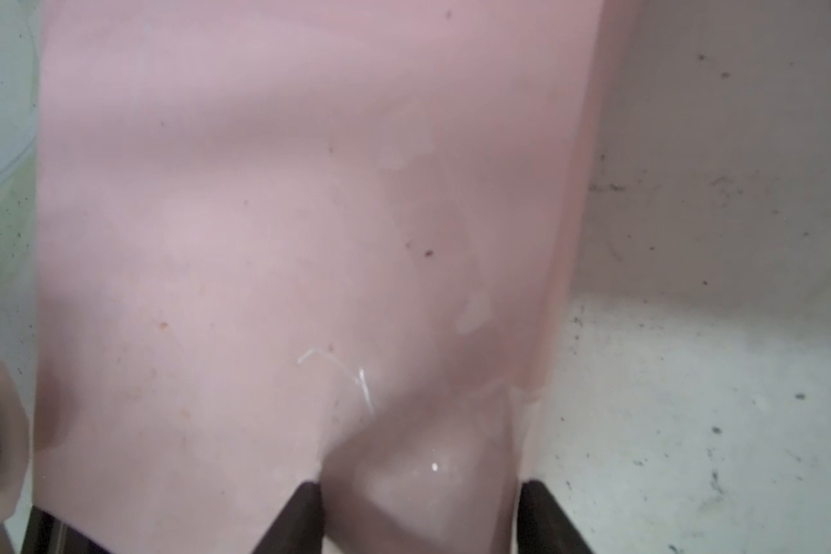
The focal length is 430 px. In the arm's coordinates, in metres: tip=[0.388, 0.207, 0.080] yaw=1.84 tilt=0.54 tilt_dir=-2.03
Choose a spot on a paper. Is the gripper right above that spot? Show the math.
Paper: pixel (283, 116)
Where the gripper would land: (416, 507)
Offset right in the picture ≈ -0.023 m
Offset up in the picture ≈ 0.077 m
Picture right, in the arm's axes = (cos(yaw), sin(yaw)) = (cos(1.84), sin(1.84)) = (-0.266, 0.964)
Picture up, in the arm's axes = (-sin(yaw), cos(yaw)) = (-0.964, -0.266)
Move = offset right × picture right + offset up × picture up = -0.023 × (-0.266, 0.964) + 0.077 × (-0.964, -0.266) = (-0.068, -0.043) m
Target = tip + move = (0.388, 0.207) + (-0.068, -0.043) = (0.320, 0.164) m
Distance to move = √((-0.068)² + (-0.043)²) = 0.080 m
Lined up (within 0.02 m)? 0.080 ≥ 0.02, so no
